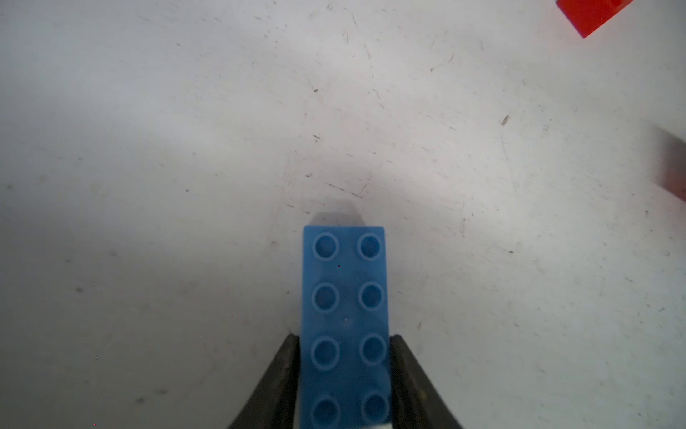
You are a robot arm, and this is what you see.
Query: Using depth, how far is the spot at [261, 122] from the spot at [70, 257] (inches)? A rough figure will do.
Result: 3 inches.
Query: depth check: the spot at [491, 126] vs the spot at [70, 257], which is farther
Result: The spot at [491, 126].
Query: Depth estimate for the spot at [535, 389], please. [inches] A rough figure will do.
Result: 4 inches.
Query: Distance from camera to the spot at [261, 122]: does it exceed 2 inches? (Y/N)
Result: Y.
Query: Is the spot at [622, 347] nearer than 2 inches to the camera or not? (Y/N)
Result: N.
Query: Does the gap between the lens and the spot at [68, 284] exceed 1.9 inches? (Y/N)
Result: Y.
